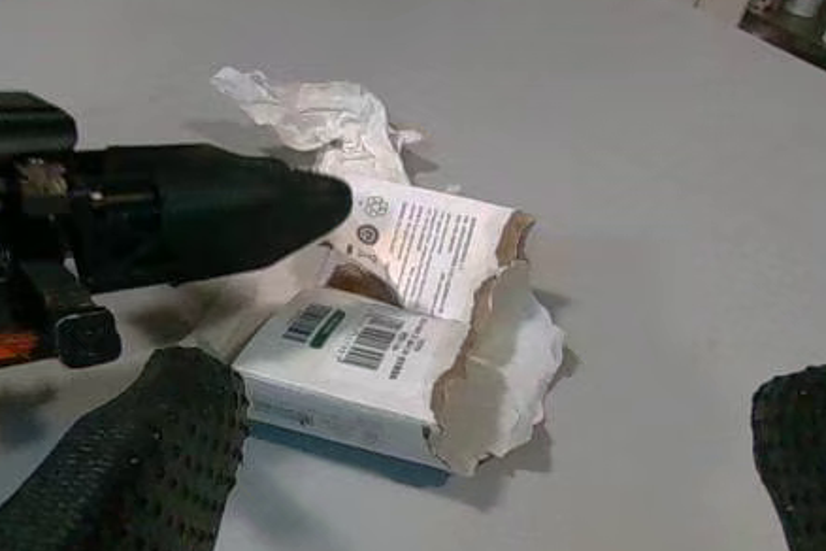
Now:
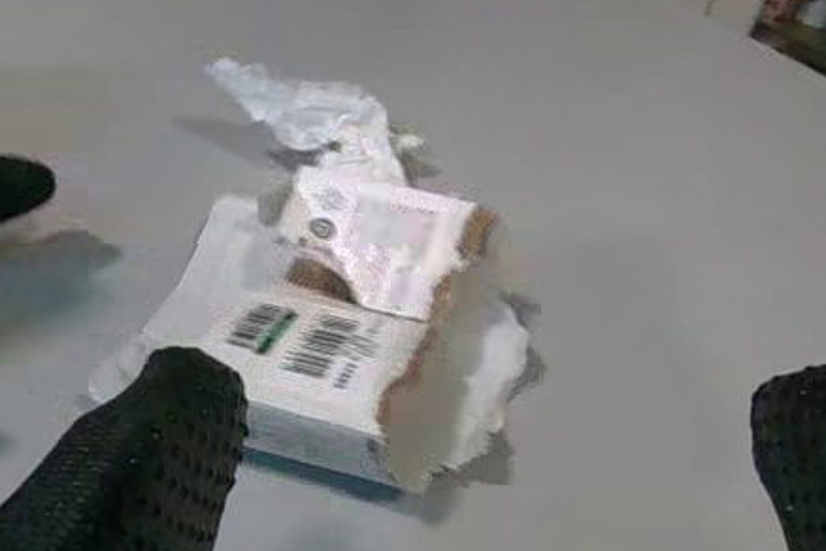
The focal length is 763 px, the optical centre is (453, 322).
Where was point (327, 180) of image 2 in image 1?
moved
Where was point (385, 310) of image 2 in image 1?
[427, 311]
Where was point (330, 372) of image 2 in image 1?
[384, 365]
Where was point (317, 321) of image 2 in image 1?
[365, 319]
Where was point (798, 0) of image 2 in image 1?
out of view
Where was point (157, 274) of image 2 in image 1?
hidden
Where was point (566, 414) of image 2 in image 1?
[596, 402]
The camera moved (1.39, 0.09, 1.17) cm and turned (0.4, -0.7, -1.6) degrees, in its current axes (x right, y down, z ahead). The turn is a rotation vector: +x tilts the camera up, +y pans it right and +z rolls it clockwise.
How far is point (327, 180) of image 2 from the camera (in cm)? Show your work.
Same point in image 1: it moved, so can't triangulate
Depth ≈ 26.9 cm
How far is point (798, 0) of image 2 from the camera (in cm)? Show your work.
Same point in image 1: out of view, so can't triangulate
Depth ≈ 96.9 cm
